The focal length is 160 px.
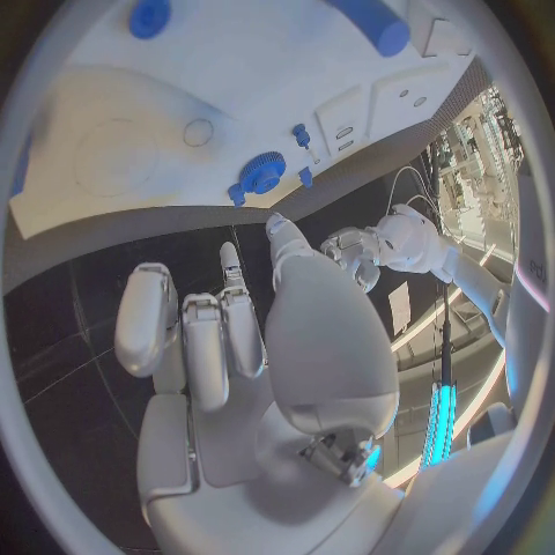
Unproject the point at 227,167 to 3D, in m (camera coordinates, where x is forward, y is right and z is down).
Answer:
(0.146, -0.048, -0.093)

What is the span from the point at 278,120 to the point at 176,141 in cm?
8.6

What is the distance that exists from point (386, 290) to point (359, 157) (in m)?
1.01

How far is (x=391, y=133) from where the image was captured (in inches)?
7.14

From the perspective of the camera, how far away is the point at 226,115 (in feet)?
0.28

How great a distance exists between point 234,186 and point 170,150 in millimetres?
101

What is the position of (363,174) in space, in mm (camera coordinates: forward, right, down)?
(389, 278, -251)

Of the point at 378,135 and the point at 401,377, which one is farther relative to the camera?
the point at 401,377

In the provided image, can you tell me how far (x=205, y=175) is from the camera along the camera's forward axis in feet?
0.46

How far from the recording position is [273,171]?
0.17m

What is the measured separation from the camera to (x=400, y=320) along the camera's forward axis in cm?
99.2

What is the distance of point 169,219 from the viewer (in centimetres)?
17.8

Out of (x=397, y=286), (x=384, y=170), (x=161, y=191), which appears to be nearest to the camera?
(x=161, y=191)

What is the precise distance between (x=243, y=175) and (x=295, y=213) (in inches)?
16.03

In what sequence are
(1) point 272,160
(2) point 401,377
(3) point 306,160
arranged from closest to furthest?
(1) point 272,160 → (3) point 306,160 → (2) point 401,377

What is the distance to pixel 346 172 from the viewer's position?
33.0 centimetres

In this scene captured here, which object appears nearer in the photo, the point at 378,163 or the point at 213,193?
the point at 213,193

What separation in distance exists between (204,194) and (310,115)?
0.14m

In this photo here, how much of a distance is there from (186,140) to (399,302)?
1403mm

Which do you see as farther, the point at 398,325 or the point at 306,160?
the point at 398,325

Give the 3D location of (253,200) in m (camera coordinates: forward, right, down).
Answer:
(0.271, -0.034, -0.112)

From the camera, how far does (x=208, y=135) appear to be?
9.6cm

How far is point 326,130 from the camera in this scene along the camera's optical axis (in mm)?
137
